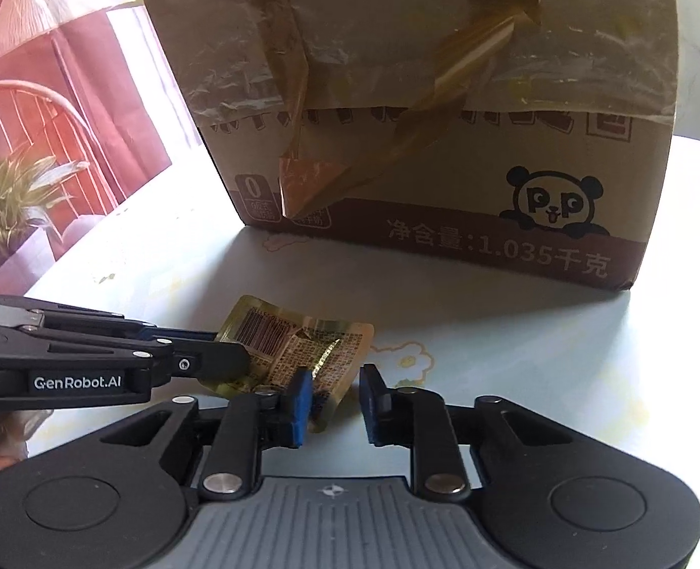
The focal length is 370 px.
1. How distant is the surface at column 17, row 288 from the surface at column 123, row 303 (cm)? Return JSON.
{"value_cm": 28.8}
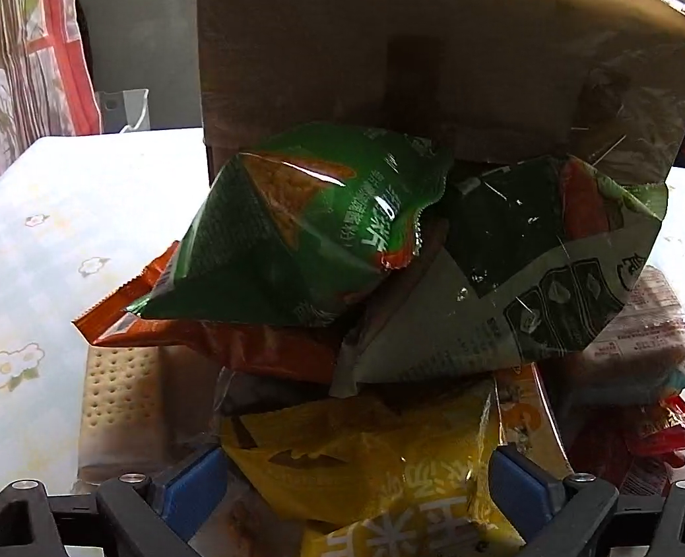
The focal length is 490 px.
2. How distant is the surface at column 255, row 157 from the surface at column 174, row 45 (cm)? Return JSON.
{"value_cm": 142.0}
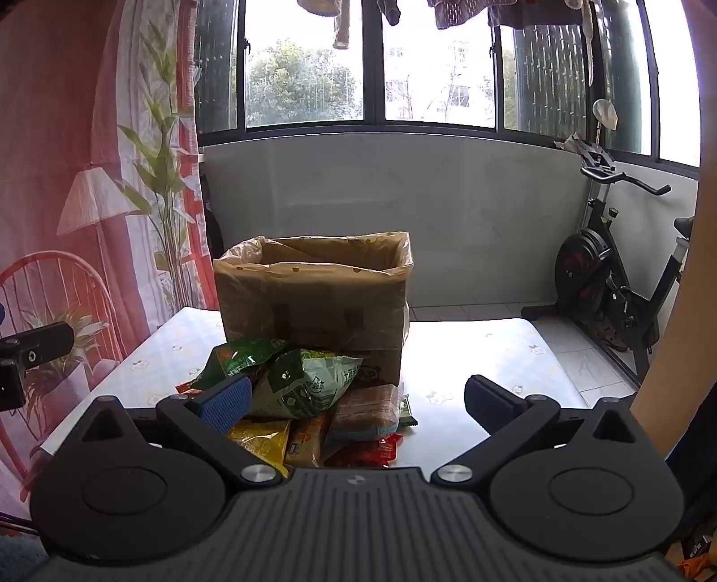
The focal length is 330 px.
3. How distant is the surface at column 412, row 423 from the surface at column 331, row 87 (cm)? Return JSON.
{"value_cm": 173.2}
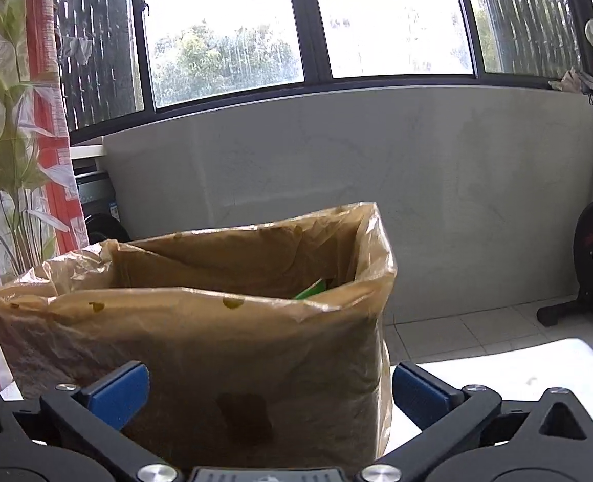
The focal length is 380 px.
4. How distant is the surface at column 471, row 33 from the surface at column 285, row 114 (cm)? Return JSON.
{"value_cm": 95.8}
